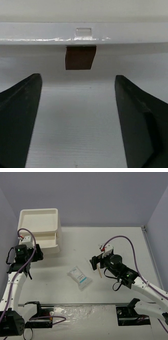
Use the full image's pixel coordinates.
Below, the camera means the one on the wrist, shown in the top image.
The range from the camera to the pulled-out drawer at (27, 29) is 113 millimetres.
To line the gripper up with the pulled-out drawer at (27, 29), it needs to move 28 millimetres to the left.
